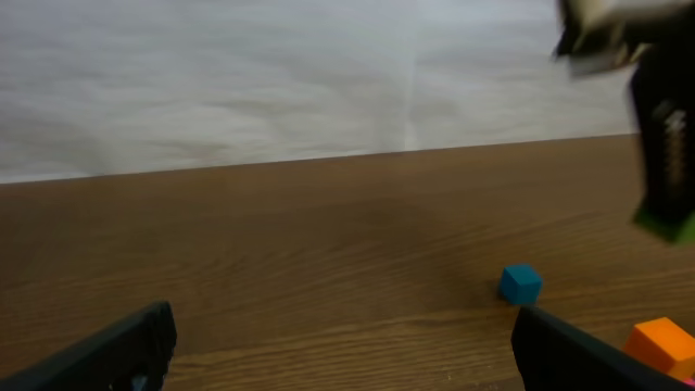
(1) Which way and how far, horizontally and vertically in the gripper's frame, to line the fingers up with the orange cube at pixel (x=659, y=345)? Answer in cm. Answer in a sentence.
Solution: To center the orange cube at pixel (x=659, y=345) on the tool axis, the gripper moves 20.6cm right and 11.8cm down.
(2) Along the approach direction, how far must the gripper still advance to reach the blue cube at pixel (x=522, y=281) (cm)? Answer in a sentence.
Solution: Along where the gripper points, the separation between its tips and the blue cube at pixel (x=522, y=281) is 19.7cm.
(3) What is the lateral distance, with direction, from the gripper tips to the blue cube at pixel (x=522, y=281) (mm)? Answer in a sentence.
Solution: Centering the tool tip on the blue cube at pixel (x=522, y=281) calls for a sideways translation of 159mm right.
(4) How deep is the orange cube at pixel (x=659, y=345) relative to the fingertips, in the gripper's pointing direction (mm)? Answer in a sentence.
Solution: Measured along the approach axis, the fingertips are short of the orange cube at pixel (x=659, y=345) by 106mm.
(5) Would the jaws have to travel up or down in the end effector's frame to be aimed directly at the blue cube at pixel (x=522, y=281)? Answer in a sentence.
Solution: In the gripper's own frame, pointing straight at the blue cube at pixel (x=522, y=281) requires the gripper to move down.
